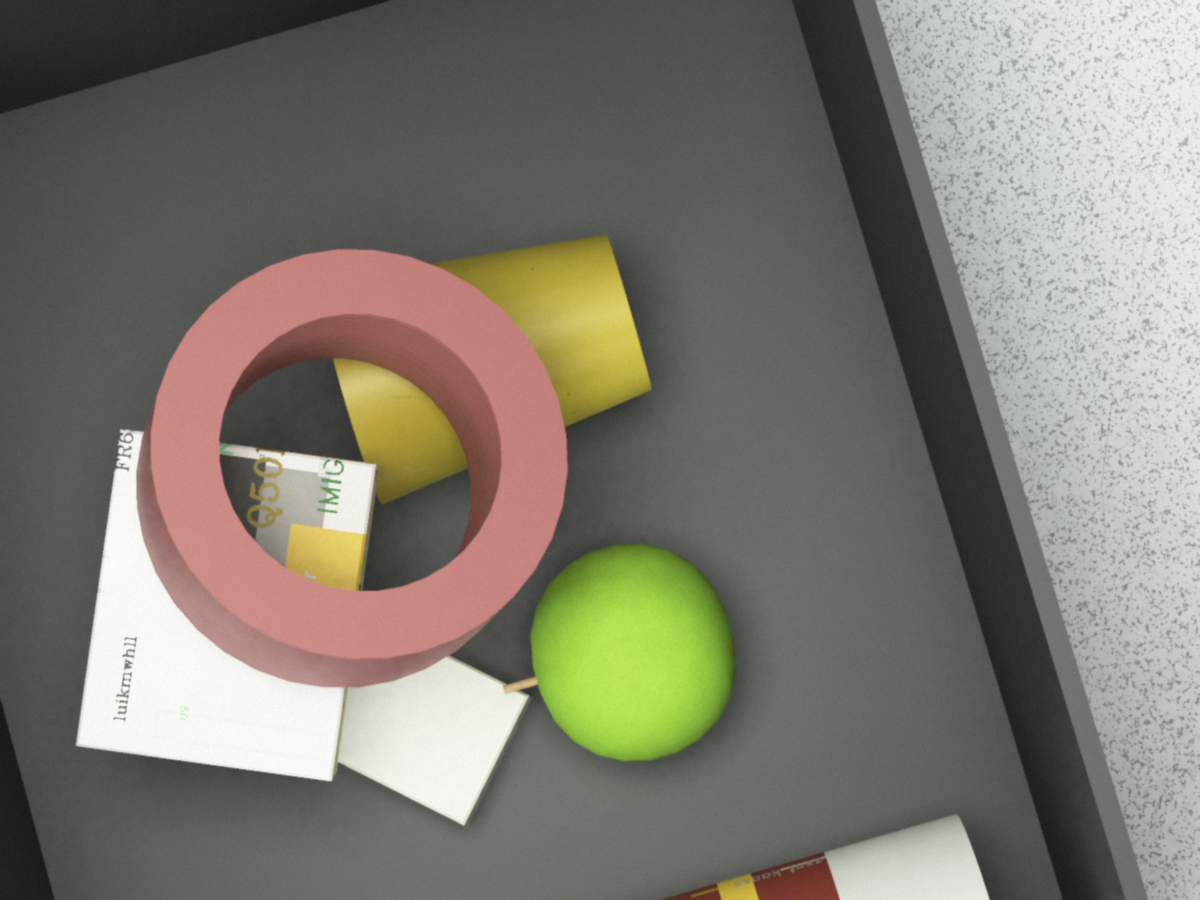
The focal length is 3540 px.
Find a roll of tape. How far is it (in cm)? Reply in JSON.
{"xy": [410, 343], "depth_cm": 96.9}
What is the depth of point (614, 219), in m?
1.077
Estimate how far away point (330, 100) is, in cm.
108.3
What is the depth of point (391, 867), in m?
1.058
